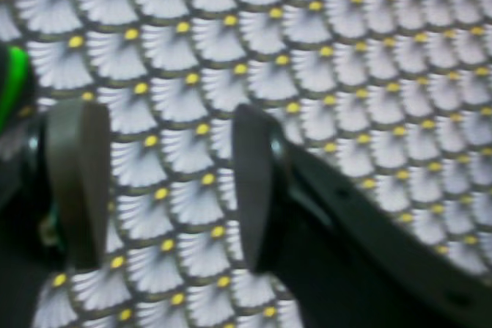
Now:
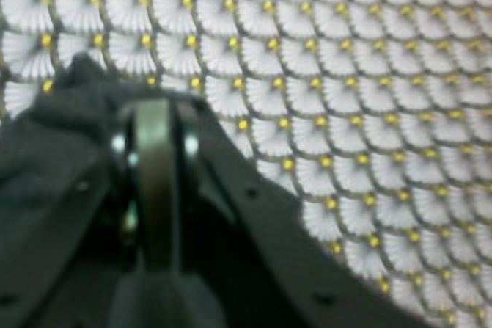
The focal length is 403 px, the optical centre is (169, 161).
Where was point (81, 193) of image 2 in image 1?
on the gripper
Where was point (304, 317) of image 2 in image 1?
on the gripper
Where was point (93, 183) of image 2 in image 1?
on the gripper
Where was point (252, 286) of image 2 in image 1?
on the gripper
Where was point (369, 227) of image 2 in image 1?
out of view
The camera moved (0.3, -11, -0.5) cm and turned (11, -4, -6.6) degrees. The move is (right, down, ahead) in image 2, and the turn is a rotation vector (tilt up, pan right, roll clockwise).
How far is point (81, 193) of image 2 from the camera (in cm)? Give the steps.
In image 1: it moves with the camera, so can't triangulate
Depth ≈ 8.7 cm
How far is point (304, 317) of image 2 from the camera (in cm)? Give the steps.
In image 1: it moves with the camera, so can't triangulate
Depth ≈ 5.4 cm
